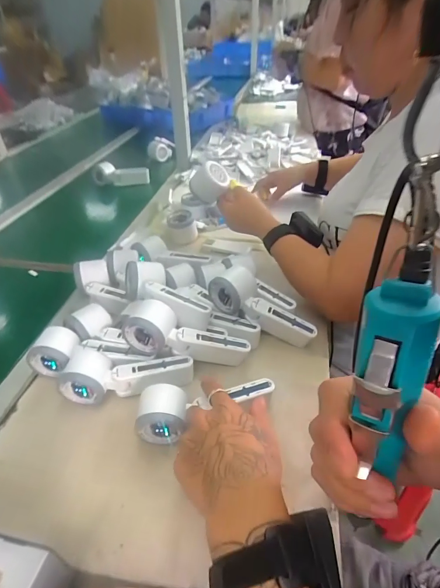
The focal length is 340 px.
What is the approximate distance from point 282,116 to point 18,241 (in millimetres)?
1420

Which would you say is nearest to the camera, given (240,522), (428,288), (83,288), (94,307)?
(428,288)

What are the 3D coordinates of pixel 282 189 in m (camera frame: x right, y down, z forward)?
(0.158, -0.259, 0.892)

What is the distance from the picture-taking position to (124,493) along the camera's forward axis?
0.345 m

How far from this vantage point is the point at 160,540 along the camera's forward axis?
0.308 m

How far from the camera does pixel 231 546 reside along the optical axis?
209mm

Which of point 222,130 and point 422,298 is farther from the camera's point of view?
point 222,130

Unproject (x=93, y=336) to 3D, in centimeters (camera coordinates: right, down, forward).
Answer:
(-17.9, 6.3, 48.0)

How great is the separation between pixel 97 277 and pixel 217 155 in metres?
0.662

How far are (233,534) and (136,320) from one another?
0.867 ft

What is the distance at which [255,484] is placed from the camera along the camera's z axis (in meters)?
0.239

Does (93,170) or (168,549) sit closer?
(168,549)

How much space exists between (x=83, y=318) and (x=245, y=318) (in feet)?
0.768

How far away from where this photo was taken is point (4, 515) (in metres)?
0.327

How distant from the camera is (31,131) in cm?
147.6

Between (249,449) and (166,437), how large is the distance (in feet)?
0.480

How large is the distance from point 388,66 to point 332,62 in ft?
3.325

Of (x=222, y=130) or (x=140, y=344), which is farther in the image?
(x=222, y=130)

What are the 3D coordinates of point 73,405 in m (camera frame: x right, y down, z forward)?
(-0.187, 0.144, 0.426)

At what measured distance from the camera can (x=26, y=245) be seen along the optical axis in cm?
114.5

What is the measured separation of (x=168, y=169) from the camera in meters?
1.192

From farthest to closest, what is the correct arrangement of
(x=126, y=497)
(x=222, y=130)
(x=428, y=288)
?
(x=222, y=130), (x=126, y=497), (x=428, y=288)

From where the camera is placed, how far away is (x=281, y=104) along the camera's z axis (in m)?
1.852
